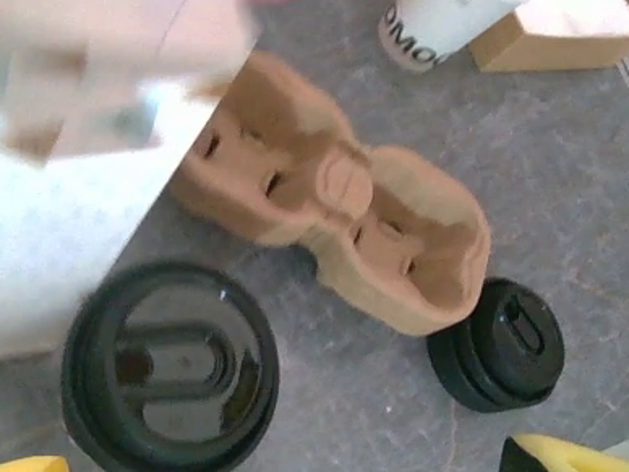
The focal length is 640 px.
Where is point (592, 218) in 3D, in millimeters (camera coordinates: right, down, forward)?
(252, -16, 593)

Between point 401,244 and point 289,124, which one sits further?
point 401,244

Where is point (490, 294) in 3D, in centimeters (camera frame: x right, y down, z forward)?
(11.5, 3.8, 42.7)

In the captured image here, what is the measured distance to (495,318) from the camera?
16.35 inches

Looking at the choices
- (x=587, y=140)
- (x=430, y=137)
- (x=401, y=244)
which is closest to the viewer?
(x=401, y=244)

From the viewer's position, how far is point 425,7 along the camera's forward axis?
19.30 inches

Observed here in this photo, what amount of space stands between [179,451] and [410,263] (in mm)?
244

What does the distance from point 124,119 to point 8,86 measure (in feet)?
0.081

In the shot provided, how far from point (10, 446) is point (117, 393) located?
0.130m

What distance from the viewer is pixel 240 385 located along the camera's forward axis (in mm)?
248

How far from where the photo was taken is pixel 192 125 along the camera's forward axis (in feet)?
0.458

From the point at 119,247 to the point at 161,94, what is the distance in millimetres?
91

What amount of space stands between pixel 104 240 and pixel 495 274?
14.85 inches

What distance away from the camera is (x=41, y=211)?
0.161 m

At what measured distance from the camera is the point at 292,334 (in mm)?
403

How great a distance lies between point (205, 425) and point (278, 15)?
361mm

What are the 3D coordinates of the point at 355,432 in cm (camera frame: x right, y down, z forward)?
(2.5, 12.2, 40.1)

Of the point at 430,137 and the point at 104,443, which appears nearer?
the point at 104,443

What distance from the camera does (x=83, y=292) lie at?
0.788 ft

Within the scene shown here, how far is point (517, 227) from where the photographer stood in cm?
54.0

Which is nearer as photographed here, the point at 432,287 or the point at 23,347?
the point at 23,347

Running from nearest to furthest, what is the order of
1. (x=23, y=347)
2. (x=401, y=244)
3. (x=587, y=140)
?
1. (x=23, y=347)
2. (x=401, y=244)
3. (x=587, y=140)

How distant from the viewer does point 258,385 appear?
25.2 cm
